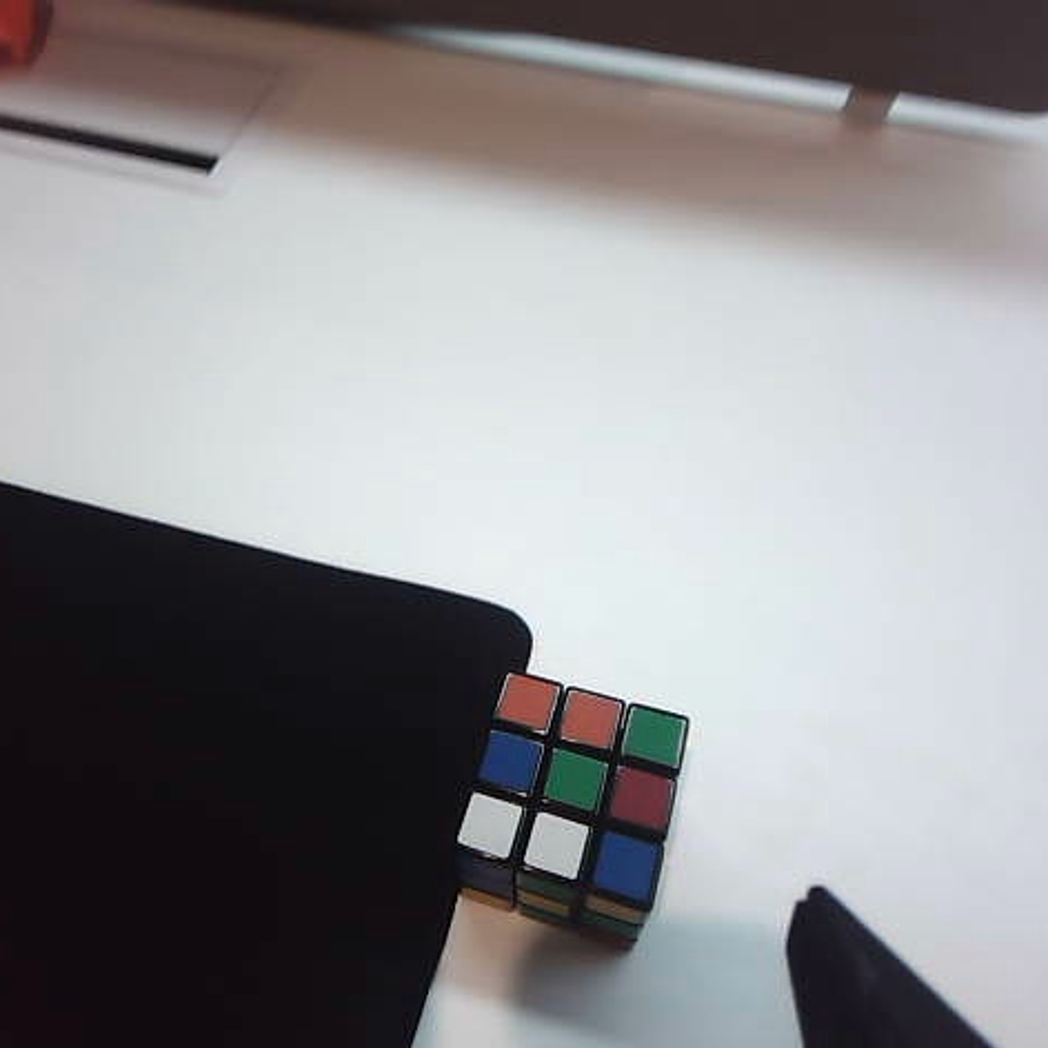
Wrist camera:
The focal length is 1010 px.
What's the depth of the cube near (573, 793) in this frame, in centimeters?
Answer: About 28.5 cm from the camera.
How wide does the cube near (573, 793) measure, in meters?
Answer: 0.054 m or so.
